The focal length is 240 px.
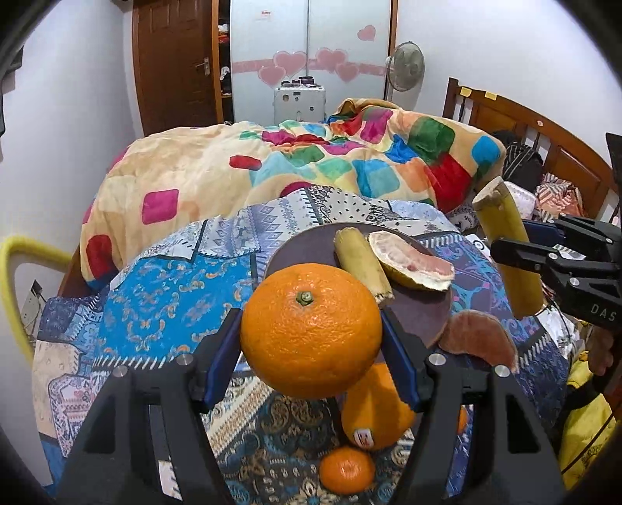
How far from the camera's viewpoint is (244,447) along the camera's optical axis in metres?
0.130

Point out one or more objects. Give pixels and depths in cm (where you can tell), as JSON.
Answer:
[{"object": "patterned blue cloth", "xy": [171, 279], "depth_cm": 25.0}, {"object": "small mandarin", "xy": [346, 468]}, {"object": "pomelo wedge", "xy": [412, 259], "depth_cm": 23.9}, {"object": "wooden headboard", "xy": [524, 127]}, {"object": "yellow padded rail", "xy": [7, 283]}, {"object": "pomelo segment", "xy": [483, 342], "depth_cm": 17.1}]

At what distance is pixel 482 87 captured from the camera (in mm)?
925

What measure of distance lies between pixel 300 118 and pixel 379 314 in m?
1.678

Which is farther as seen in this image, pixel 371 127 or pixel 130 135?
pixel 130 135

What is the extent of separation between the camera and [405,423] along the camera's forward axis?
105 mm

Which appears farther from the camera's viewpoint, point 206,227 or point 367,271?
point 206,227

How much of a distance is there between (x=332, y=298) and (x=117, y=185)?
0.648m

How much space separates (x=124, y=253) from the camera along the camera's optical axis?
0.427 m

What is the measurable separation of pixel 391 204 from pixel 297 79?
149.1cm

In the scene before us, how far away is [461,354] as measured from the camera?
0.184 m

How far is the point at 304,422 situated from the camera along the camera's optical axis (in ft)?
0.489

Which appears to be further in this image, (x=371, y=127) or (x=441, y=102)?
(x=441, y=102)

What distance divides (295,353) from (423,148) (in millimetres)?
744

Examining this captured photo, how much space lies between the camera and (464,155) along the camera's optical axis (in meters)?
0.516

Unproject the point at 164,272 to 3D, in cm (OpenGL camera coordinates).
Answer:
(-22.8, -3.3, -32.0)

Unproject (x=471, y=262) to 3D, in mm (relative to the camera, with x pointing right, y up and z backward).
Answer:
(220, -16, -277)

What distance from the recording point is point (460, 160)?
524 mm
